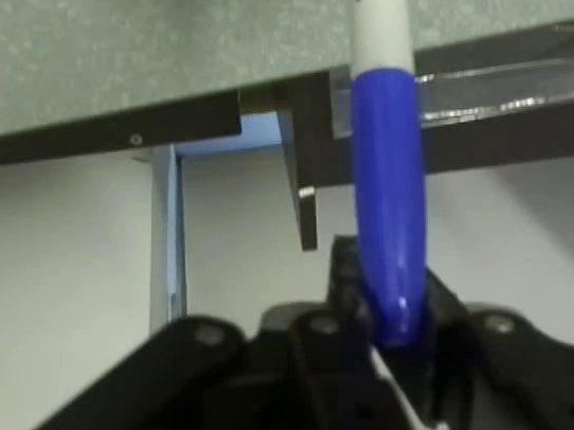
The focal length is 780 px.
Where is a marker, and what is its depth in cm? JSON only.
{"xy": [386, 128], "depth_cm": 14.9}
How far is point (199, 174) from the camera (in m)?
1.006
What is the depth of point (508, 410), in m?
0.108
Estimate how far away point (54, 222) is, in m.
0.807
